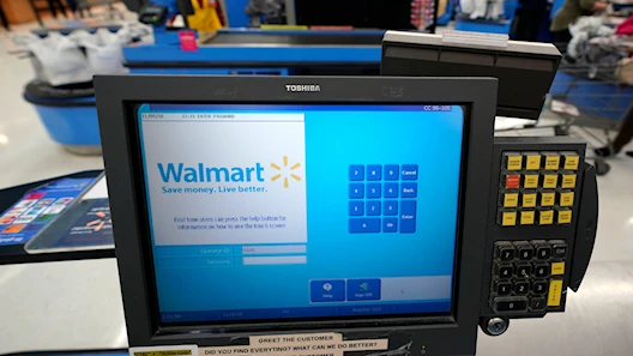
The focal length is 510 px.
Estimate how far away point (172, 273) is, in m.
0.475
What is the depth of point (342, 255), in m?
0.482
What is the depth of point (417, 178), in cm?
47.1
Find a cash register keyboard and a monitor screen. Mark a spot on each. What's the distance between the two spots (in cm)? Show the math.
Cash register keyboard: pixel (534, 227), depth ~ 50.8 cm
Monitor screen: pixel (302, 209), depth ~ 47.0 cm
Gap across the image ~ 22.9 cm
Depth gap = 50.8 - 47.0 = 3.8 cm
Total distance = sqrt(gap across the image**2 + depth gap**2) = sqrt(22.9**2 + 3.8**2) = 23.2 cm
